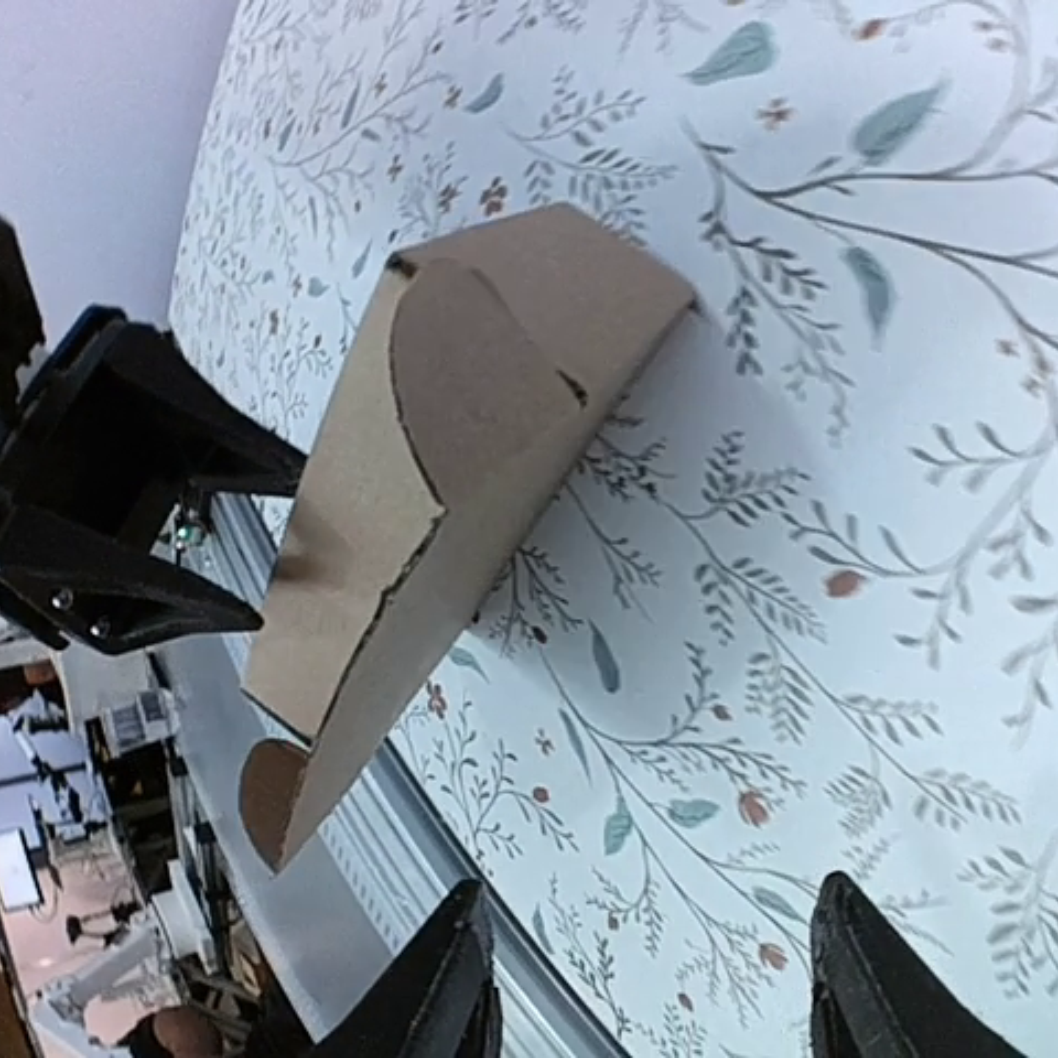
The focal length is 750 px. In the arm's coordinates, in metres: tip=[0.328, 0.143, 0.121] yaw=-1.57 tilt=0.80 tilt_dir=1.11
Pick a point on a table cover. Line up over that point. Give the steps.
Table cover: pixel (931, 589)
Spot straight below the gripper: (951, 692)
Error right in the picture ≈ -0.007 m
Error up in the picture ≈ 0.026 m
Picture right, in the arm's axes = (cos(yaw), sin(yaw)) = (cos(-1.57), sin(-1.57)) = (0.001, -1.000)
Picture up, in the arm's axes = (-sin(yaw), cos(yaw)) = (1.000, 0.001)
Move = error right × picture right + error up × picture up = -0.007 × (0.001, -1.000) + 0.026 × (1.000, 0.001) = (0.026, 0.007) m
Target = tip + move = (0.328, 0.143) + (0.026, 0.007) = (0.354, 0.150) m
Length of the move = √(0.026² + 0.007²) = 0.027 m
Lined up before moving (within 0.02 m)? 0.027 ≥ 0.02, so no
